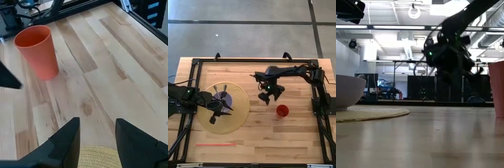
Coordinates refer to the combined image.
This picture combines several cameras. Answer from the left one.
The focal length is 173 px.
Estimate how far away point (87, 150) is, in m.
0.30
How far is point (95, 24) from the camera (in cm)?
57.1
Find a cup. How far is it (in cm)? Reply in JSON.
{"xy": [37, 50], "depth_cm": 35.6}
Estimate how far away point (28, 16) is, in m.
0.61
